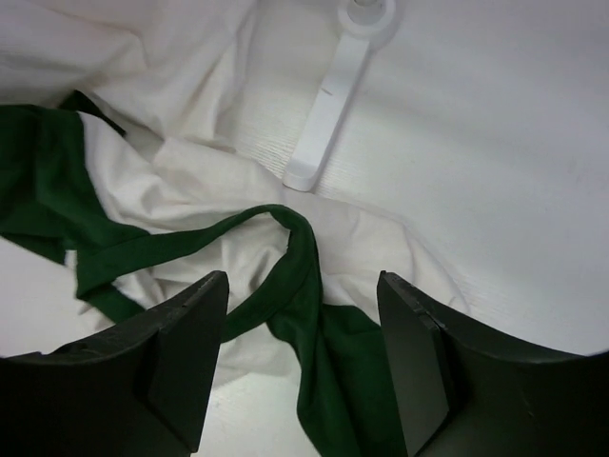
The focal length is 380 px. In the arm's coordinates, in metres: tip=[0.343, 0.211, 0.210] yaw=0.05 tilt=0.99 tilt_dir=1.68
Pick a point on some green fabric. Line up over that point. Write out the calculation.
Green fabric: at (51, 213)
Spot straight below the gripper: (322, 278)
Gap right in the picture ≈ -0.236 m
Gap up in the picture ≈ 0.057 m
Picture right, in the arm's axes = (cos(yaw), sin(yaw)) = (cos(0.05), sin(0.05)) = (0.999, 0.050)
Picture up, in the arm's axes = (-sin(yaw), cos(yaw)) = (-0.050, 0.999)
Move = gap right × picture right + gap up × picture up = -0.236 × (0.999, 0.050) + 0.057 × (-0.050, 0.999) = (-0.239, 0.045) m
Goal = tip + move = (0.343, 0.211) + (-0.239, 0.045) = (0.104, 0.256) m
Length of the move = √((-0.239)² + 0.045²) = 0.243 m
Lined up before the move (within 0.02 m)? 0.243 ≥ 0.02, so no
